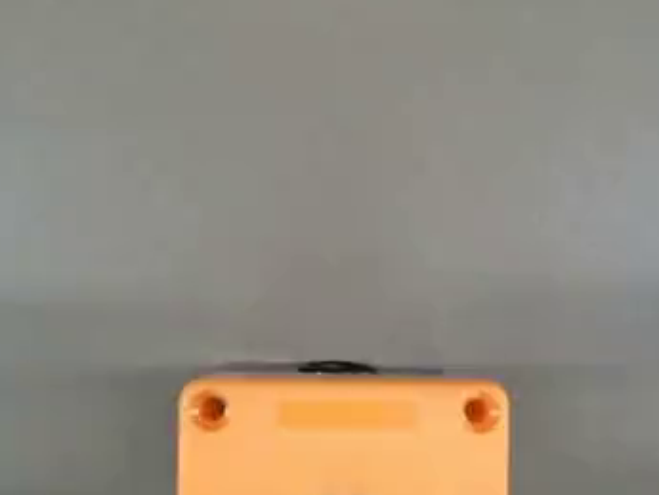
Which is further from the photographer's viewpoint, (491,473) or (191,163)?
(191,163)

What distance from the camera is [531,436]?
0.22 meters

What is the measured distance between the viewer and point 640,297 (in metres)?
0.22

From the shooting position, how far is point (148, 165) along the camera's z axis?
22.8 cm

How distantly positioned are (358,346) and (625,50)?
12.3cm

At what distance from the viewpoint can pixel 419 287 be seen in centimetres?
22.4

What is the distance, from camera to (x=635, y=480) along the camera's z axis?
220 mm

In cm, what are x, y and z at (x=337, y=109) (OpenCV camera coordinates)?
(0.3, -4.1, 22.8)

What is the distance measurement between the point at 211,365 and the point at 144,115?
0.08 m

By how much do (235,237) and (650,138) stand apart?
0.13 meters

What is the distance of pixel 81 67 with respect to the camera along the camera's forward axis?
0.753ft

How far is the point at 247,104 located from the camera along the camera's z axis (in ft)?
0.75

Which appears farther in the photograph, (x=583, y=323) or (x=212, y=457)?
(x=583, y=323)

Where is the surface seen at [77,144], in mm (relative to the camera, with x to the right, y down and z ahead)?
(-74, -30, 228)

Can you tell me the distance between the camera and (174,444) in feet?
0.73

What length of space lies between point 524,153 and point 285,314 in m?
0.09

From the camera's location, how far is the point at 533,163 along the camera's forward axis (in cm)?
22.6

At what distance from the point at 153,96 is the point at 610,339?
0.16 metres

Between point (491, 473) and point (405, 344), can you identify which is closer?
point (491, 473)

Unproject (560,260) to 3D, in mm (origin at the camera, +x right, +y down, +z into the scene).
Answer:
(71, 4, 224)

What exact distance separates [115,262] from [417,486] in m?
0.11
